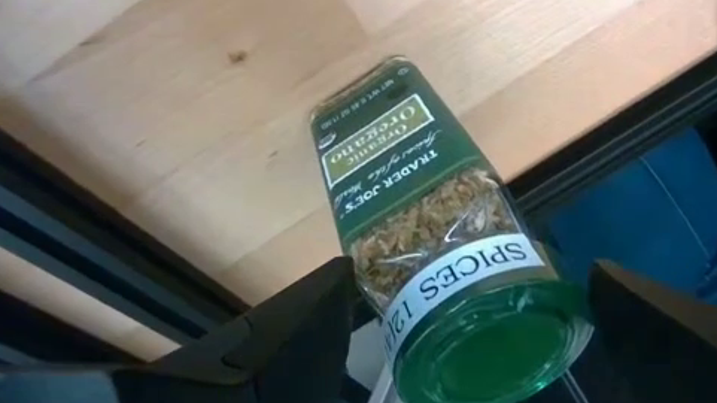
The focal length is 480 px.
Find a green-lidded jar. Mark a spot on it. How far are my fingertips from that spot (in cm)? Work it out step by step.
Where the fingertips would meet: at (457, 280), depth ≈ 11.0 cm
Green-lidded jar: at (486, 326), depth ≈ 9.2 cm
Ahead = object depth − fingertip depth = 9.2 − 11.0 = -1.8 cm
Right of the fingertips ≈ 0.4 cm
Down from the fingertips ≈ 0.6 cm
Distance = √(ahead² + right² + down²) = √((-1.8)² + 0.4² + 0.6²) = 1.9 cm
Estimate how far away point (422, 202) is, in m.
0.112
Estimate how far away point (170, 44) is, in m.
0.148
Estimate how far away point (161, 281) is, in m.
0.179
